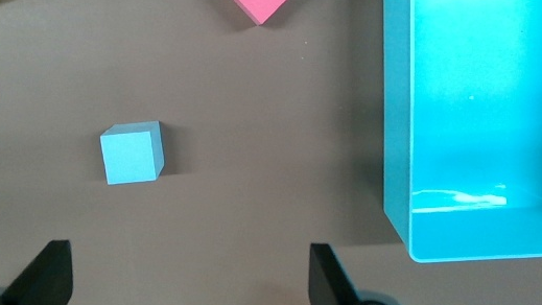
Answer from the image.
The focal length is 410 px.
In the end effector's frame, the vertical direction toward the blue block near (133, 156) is down.
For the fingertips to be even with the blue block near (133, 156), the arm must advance 0.303 m.
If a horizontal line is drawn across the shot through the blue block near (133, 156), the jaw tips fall below it.
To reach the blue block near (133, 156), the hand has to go left.
